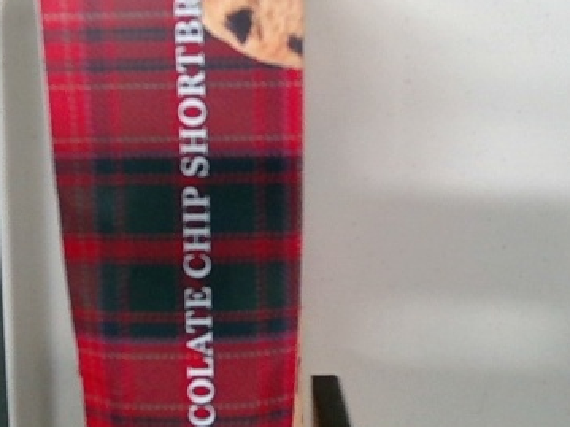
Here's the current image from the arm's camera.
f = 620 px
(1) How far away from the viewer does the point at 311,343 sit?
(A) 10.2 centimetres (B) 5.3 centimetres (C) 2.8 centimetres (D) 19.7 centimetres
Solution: (D)
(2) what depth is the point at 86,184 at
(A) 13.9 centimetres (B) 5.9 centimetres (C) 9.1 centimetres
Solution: (C)
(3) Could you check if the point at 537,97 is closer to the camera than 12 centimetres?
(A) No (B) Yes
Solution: (A)
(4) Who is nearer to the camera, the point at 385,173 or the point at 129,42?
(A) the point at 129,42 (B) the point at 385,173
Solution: (A)
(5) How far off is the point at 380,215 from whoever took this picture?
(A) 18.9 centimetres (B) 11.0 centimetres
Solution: (A)
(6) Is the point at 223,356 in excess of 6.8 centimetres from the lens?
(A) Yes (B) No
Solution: (A)
